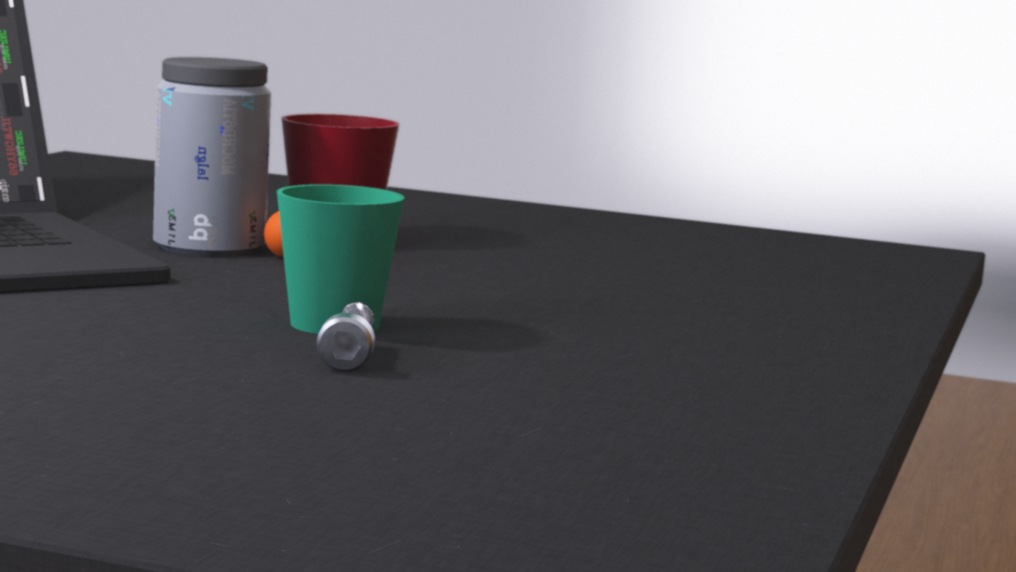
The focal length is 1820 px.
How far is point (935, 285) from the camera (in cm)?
138.0
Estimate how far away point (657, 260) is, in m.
1.414
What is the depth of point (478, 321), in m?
1.155
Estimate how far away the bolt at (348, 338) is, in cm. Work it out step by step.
Physical span ≈ 3.1 cm
Endpoints: (329, 318), (368, 358)
Span in pixels = sqrt((368 - 329)^2 + (358 - 318)^2) = 56 px
Distance = focal length * physical span / span in pixels = 1820 * 3.1 / 56 = 100.8 cm
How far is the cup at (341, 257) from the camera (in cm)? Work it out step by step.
Physical span ≈ 6.4 cm
Endpoints: (285, 260), (392, 256)
Span in pixels = sqrt((392 - 285)^2 + (260 - 256)^2) = 107 px
Distance = focal length * physical span / span in pixels = 1820 * 6.4 / 107 = 108.9 cm
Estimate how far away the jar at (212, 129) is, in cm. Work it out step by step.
Physical span ≈ 14.1 cm
Endpoints: (209, 256), (215, 57)
Span in pixels = sqrt((215 - 209)^2 + (256 - 57)^2) = 199 px
Distance = focal length * physical span / span in pixels = 1820 * 14.1 / 199 = 129.0 cm
